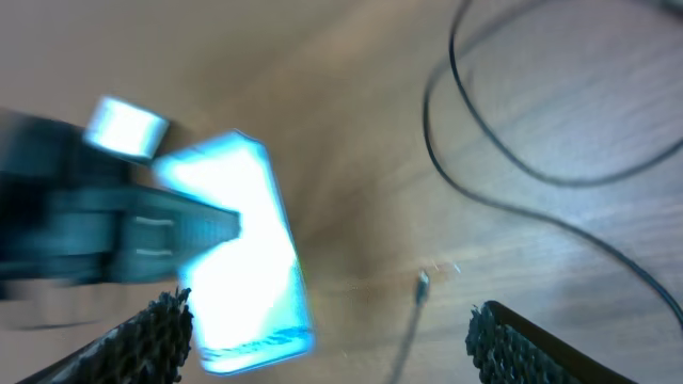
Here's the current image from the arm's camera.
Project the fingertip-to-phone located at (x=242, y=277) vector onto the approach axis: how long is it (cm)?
11.7 cm.
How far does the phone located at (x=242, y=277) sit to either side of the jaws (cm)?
6.6 cm left.
